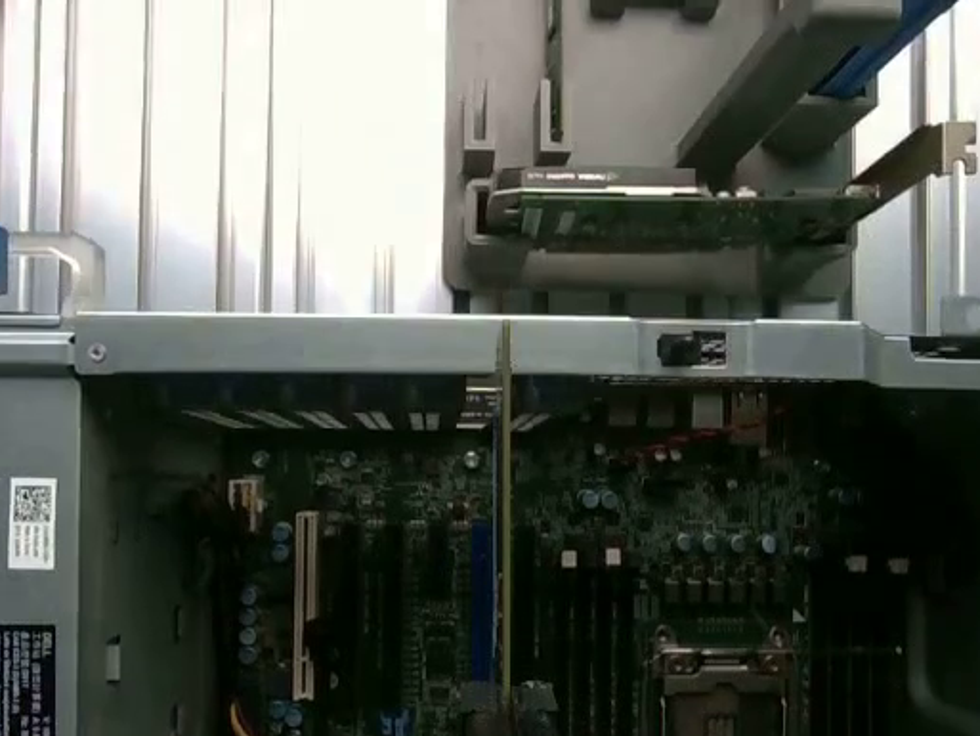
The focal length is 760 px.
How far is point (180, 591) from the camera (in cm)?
30.1
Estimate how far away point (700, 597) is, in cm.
35.7
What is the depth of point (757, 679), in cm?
35.7
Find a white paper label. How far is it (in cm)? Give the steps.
Position in the image: (33, 496)
Endpoints: (31, 569), (33, 479)
Apparent span = √((33 − 31)² + (569 − 479)²) = 90 px
True span ≈ 2.5 cm
Distance = focal length × true span ÷ apparent span = 760 × 2.5 ÷ 90 = 21.1 cm
